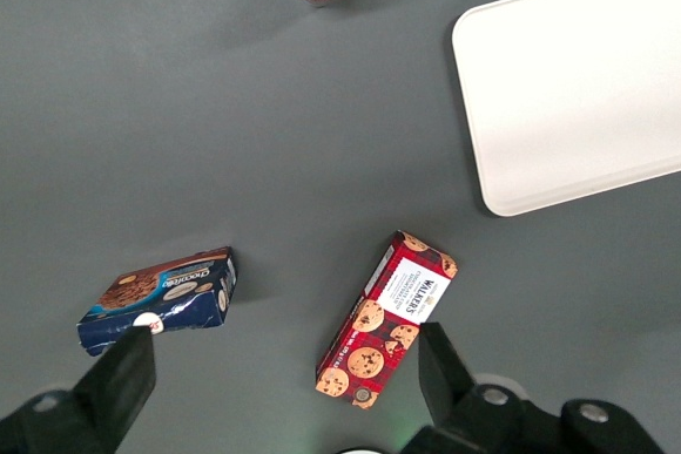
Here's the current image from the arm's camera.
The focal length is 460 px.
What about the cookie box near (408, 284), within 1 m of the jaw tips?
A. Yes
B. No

A.

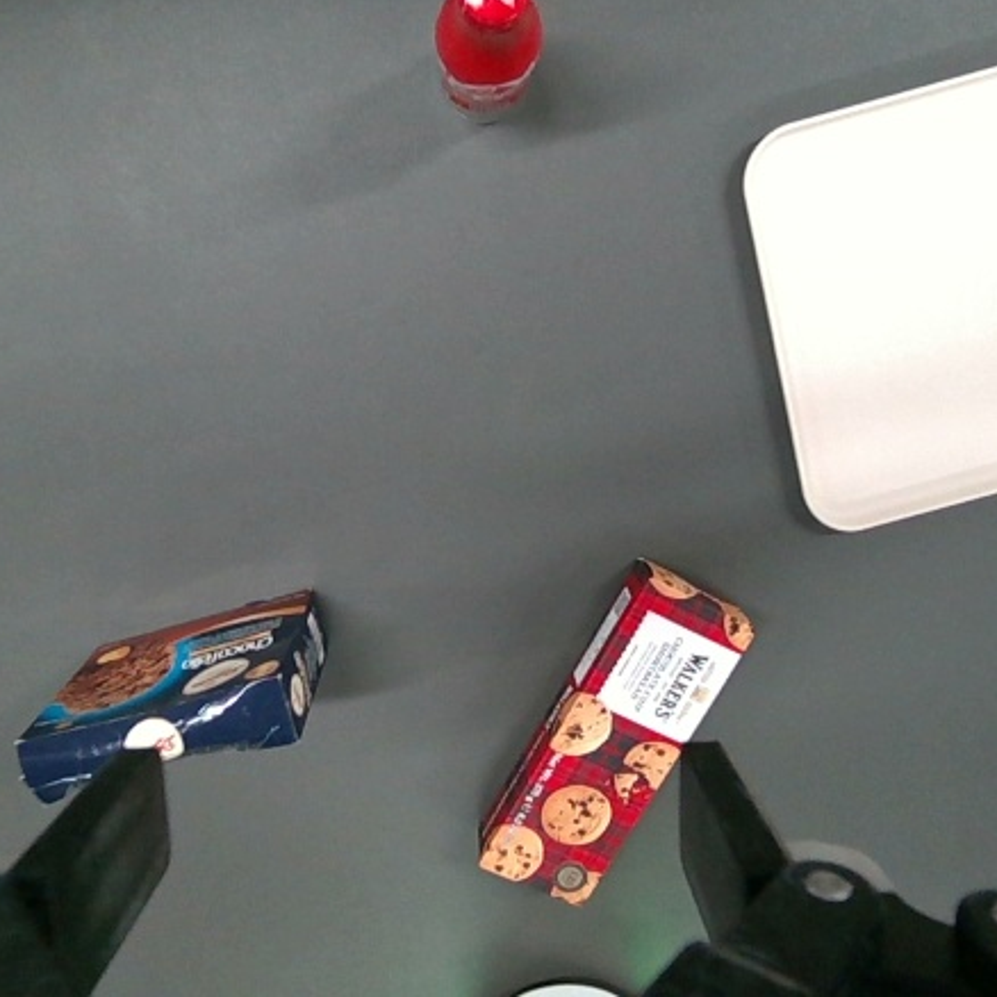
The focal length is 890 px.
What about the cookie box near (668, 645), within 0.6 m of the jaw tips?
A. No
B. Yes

B.

